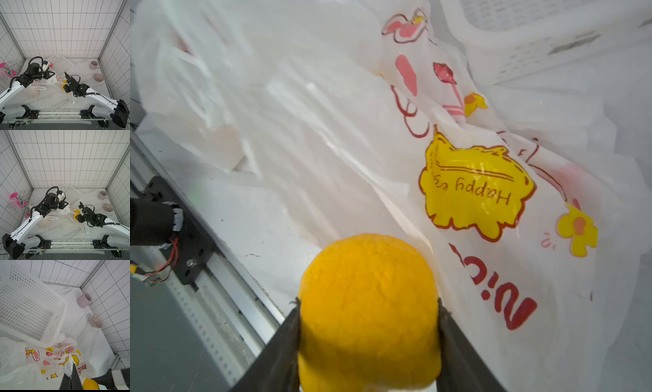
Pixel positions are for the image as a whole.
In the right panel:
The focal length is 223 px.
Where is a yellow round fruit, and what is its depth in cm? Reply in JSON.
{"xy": [370, 303], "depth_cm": 7.9}
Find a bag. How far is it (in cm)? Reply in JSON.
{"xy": [472, 186], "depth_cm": 14.7}
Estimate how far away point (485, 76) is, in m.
0.260
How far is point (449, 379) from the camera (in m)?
0.077
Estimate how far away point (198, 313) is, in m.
0.318
